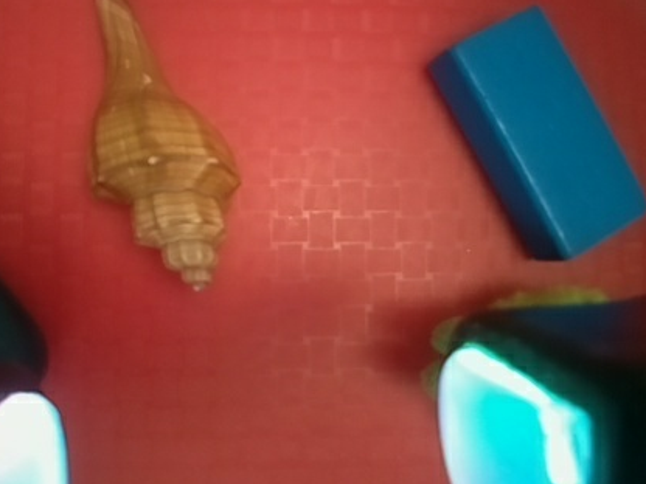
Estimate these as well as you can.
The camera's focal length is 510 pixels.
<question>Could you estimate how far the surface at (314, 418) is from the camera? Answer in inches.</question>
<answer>5.4 in</answer>
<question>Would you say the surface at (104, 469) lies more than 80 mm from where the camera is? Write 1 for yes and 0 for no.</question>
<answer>1</answer>
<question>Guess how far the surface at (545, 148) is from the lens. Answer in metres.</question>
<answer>0.134 m</answer>
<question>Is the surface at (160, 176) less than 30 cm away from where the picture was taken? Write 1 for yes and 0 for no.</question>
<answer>1</answer>
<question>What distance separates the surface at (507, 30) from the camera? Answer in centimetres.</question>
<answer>13.2 cm</answer>
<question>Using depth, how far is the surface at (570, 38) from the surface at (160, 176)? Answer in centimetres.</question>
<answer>12.4 cm</answer>
